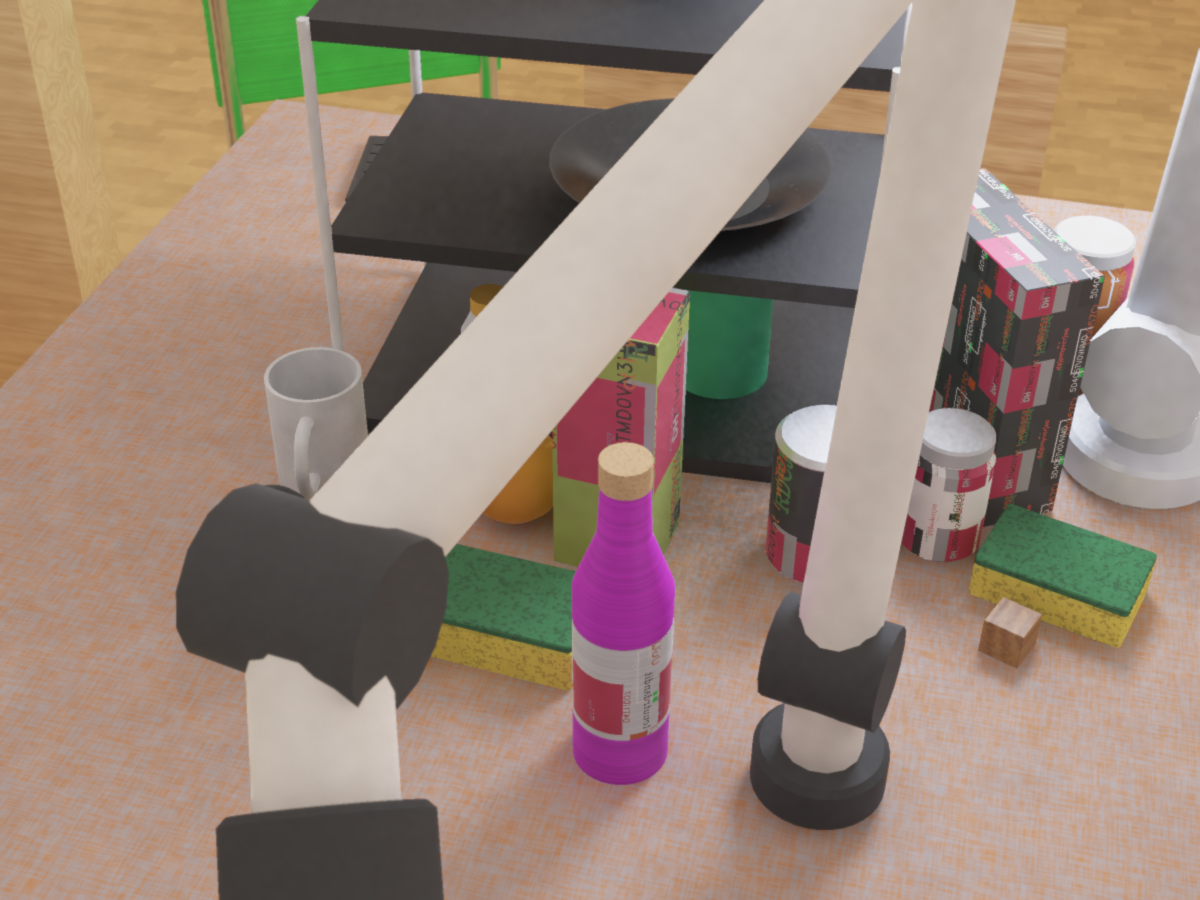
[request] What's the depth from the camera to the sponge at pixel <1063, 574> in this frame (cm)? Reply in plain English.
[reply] I'd estimate 112.9 centimeters.
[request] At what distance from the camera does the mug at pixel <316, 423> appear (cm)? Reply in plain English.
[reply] 119.7 centimeters.
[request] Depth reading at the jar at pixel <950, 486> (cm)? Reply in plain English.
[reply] I'd say 114.2 centimeters.
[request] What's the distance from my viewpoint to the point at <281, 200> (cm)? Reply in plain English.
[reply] It's roughly 160.4 centimeters from the lens.
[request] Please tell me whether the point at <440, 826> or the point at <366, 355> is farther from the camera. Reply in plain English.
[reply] The point at <366, 355> is the farther one.
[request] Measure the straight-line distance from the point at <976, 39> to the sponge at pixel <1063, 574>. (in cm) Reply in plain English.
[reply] Roughly 45.6 centimeters.
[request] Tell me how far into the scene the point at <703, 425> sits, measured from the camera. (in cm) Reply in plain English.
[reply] Around 129.4 centimeters.
